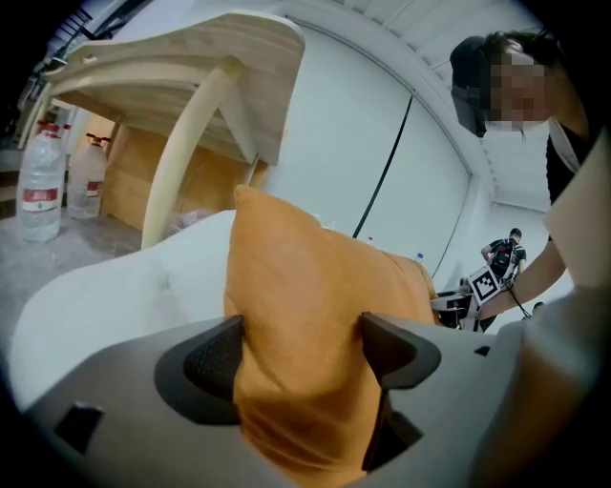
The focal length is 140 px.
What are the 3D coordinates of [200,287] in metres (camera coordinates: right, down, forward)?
(-0.099, 0.041, 0.120)

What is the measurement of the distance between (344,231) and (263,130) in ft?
3.393

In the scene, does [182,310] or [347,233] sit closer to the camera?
[182,310]

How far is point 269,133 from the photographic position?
0.416 metres

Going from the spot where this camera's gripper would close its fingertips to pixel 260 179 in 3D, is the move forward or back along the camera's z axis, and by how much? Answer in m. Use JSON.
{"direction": "forward", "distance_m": 0.693}

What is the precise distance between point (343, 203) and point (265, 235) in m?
1.197

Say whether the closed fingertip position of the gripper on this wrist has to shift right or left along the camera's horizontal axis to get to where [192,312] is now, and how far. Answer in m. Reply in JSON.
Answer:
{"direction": "left", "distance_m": 0.108}

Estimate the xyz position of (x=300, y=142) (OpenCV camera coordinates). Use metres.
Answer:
(-0.025, -0.812, 0.991)

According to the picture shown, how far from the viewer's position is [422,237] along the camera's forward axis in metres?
1.508

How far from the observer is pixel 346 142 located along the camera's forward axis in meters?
1.049

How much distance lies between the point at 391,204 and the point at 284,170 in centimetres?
107.6

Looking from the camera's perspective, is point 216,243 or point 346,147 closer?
point 216,243

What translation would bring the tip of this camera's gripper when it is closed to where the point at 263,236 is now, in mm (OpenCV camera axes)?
(-39, -60, 2)

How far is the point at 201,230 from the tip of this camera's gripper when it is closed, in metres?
0.168

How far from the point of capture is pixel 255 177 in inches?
30.92

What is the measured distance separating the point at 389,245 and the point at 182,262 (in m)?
1.657

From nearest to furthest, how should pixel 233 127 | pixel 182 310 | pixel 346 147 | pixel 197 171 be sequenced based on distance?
pixel 182 310 → pixel 233 127 → pixel 197 171 → pixel 346 147

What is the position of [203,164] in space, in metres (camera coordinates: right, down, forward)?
(-0.587, -0.480, 0.684)

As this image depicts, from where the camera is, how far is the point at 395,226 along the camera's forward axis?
4.481 feet

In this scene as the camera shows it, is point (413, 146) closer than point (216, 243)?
No

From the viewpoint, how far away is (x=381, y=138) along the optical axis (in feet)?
3.566

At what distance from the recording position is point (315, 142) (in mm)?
1010

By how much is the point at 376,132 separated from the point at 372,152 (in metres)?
0.212

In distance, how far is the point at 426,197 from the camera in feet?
4.466

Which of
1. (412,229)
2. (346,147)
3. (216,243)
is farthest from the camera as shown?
(412,229)

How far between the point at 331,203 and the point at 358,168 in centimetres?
40.9

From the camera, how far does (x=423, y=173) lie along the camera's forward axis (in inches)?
50.05
